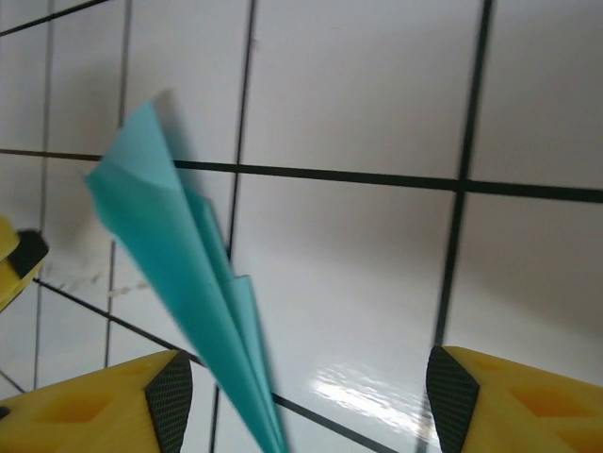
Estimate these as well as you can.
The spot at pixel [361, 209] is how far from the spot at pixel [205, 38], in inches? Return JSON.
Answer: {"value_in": 4.8}
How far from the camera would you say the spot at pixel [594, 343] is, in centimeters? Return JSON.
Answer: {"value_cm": 10.4}
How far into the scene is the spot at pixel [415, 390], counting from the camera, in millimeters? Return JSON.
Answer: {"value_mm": 132}
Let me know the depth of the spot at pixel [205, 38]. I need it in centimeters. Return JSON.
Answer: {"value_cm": 18.5}
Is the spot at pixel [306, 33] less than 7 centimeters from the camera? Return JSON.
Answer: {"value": false}
